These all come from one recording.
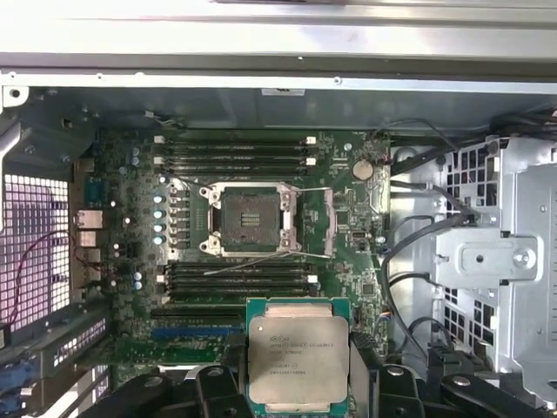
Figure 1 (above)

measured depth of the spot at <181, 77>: 20 centimeters.
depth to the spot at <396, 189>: 37 centimeters.
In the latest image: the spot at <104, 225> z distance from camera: 33 centimeters.
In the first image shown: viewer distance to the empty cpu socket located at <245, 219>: 35 centimeters.
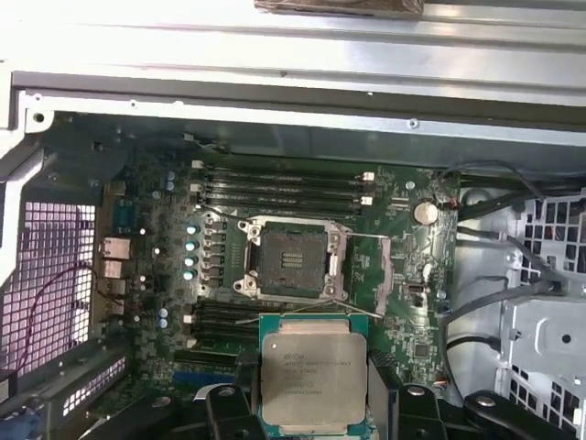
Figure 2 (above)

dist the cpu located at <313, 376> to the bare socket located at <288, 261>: 18 centimeters.
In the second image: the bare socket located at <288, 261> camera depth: 33 centimeters.
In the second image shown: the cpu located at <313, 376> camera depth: 15 centimeters.
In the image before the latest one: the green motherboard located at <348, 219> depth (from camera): 36 centimeters.
